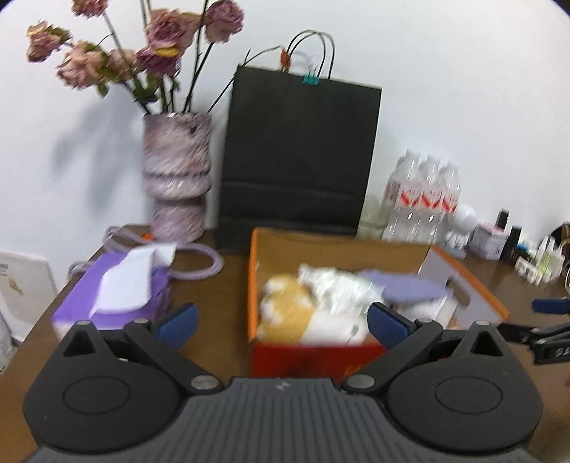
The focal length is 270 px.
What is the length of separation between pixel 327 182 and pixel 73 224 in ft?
2.13

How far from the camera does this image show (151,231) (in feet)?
1.61

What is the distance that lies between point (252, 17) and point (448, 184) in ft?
1.92

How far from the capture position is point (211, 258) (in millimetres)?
451

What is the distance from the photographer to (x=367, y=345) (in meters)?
0.21

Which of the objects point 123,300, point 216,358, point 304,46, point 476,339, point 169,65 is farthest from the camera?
point 304,46

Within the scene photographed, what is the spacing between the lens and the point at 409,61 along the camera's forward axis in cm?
45.8

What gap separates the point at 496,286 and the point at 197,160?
2.270ft

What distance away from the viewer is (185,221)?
1.540 feet

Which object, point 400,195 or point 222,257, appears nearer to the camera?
point 222,257

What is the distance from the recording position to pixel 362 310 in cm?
28.0

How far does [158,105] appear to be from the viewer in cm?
39.6

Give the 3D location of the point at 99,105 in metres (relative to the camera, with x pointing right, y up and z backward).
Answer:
(-0.423, 0.306, -0.444)

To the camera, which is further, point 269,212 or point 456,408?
point 269,212

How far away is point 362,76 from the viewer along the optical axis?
1.556 feet

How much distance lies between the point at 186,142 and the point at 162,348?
397 mm

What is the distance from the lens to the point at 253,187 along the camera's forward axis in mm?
444

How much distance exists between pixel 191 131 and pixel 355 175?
29.0cm

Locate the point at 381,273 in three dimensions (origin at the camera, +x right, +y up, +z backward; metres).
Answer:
(0.160, -0.056, -0.415)

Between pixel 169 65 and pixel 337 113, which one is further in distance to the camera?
pixel 337 113

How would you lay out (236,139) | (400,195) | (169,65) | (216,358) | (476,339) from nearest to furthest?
(476,339), (216,358), (169,65), (236,139), (400,195)

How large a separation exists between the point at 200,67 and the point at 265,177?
0.712 feet

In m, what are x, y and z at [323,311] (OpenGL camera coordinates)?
(0.043, -0.077, -0.277)
